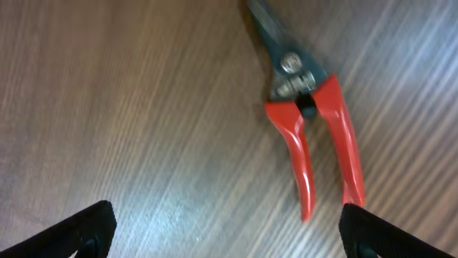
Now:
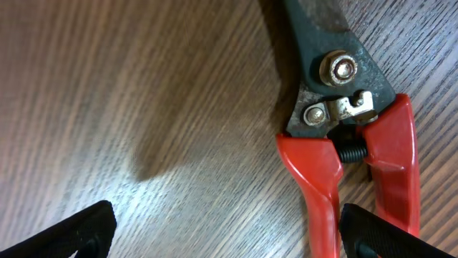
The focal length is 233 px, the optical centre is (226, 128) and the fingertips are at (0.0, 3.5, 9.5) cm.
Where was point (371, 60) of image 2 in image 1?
[310, 57]
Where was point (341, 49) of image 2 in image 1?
[291, 51]
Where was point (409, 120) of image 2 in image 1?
[338, 86]
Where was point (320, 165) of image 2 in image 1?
[289, 116]
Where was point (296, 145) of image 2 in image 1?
[274, 107]
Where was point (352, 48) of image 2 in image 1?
[297, 51]
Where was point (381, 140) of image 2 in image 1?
[323, 100]
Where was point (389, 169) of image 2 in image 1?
[331, 117]
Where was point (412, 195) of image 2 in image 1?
[346, 132]
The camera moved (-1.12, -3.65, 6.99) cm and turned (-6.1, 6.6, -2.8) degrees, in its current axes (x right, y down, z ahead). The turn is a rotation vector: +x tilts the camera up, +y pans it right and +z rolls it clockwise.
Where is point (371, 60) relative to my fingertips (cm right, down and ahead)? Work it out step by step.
Match in image 1: (310, 57)
Lens distortion: small
With the camera's turn undone = (310, 57) rotated by (6.1, -6.6, 2.8) degrees = (287, 36)
Shift in x = 287 - 371 = -84 px
Pixels from centre = 287 - 226 = 61 px
Depth = (focal length * move right - pixels from centre * move ahead) / shift = (233 * (-1.12) - 61 * 6.99) / (-84) = (-260.96 - 426.39) / (-84) = -687.35 / (-84) = 8.2 cm
Right of the camera = (x - centre x) * depth / focal length = (371 - 226) * 8.2 / 233 = 5.1 cm
Down from the camera = (y - centre y) * depth / focal length = (60 - 128) * 8.2 / 233 = -2.4 cm
Offset = (right, down, depth) - fingertips = (5.1, -2.4, 8.2) - (0.0, 3.5, 9.5) = (5.1, -5.9, -1.3) cm
Between the fingers? no
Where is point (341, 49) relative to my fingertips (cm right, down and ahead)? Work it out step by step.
Match in image 1: (291, 51)
Lens distortion: small
With the camera's turn undone = (291, 51) rotated by (6.1, -6.6, 2.8) degrees = (269, 28)
Shift in x = 269 - 341 = -72 px
Pixels from centre = 269 - 226 = 43 px
Depth = (focal length * move right - pixels from centre * move ahead) / shift = (233 * (-1.12) - 43 * 6.99) / (-72) = (-260.96 - 300.57) / (-72) = -561.53 / (-72) = 7.8 cm
Right of the camera = (x - centre x) * depth / focal length = (341 - 226) * 7.8 / 233 = 3.8 cm
Down from the camera = (y - centre y) * depth / focal length = (49 - 128) * 7.8 / 233 = -2.6 cm
Offset = (right, down, depth) - fingertips = (3.8, -2.6, 7.8) - (0.0, 3.5, 9.5) = (3.8, -6.1, -1.7) cm
Between the fingers? no
